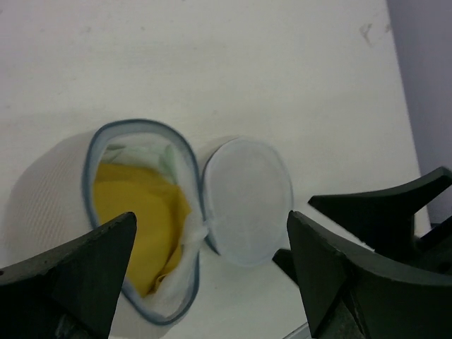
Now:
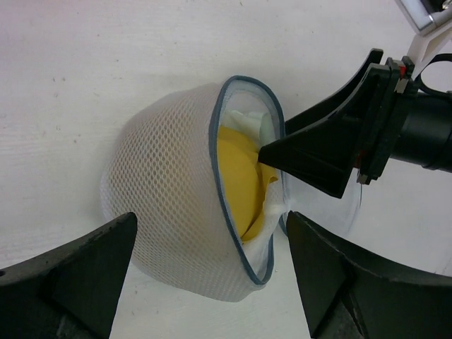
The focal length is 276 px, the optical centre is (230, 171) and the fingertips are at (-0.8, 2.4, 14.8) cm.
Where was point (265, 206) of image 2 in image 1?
[183, 238]
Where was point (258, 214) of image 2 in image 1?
[176, 246]
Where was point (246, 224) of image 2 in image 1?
[164, 258]
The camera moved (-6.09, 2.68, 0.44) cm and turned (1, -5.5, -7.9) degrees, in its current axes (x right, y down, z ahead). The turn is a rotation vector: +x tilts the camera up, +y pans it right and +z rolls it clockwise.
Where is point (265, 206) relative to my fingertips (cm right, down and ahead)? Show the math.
Same point in image 1: (183, 238)
Lens distortion: small
Corrected for the turn = (183, 238) rotated by (-1, 5.5, 7.9) degrees = (201, 237)
Disparity in x = 201 - 265 = -64 px
Pixels from centre = 201 - 230 = -29 px
Depth = (focal length · move right - pixels from centre · move ahead) / disparity = (276 · (-6.09) - (-29) · 0.44) / (-64) = (-1680.84 - (-12.76)) / (-64) = -1668.08 / (-64) = 26.1 cm
Right of the camera = (x - centre x) · depth / focal length = (265 - 230) · 26.1 / 276 = 3.3 cm
Down from the camera = (y - centre y) · depth / focal length = (206 - 171) · 26.1 / 276 = 3.3 cm
From the fingertips = (right, down, depth) - fingertips = (3.3, 3.3, 26.1) - (-0.8, 2.4, 14.8) = (4.1, 0.9, 11.3) cm
Between the fingers? no
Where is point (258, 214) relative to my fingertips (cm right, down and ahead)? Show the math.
Same point in image 1: (176, 246)
Lens distortion: small
Corrected for the turn = (176, 246) rotated by (-1, 5.5, 7.9) degrees = (193, 244)
Disparity in x = 193 - 258 = -65 px
Pixels from centre = 193 - 230 = -37 px
Depth = (focal length · move right - pixels from centre · move ahead) / disparity = (276 · (-6.09) - (-37) · 0.44) / (-65) = (-1680.84 - (-16.28)) / (-65) = -1664.56 / (-65) = 25.6 cm
Right of the camera = (x - centre x) · depth / focal length = (258 - 230) · 25.6 / 276 = 2.6 cm
Down from the camera = (y - centre y) · depth / focal length = (214 - 171) · 25.6 / 276 = 4.0 cm
From the fingertips = (right, down, depth) - fingertips = (2.6, 4.0, 25.6) - (-0.8, 2.4, 14.8) = (3.4, 1.6, 10.8) cm
Between the fingers? no
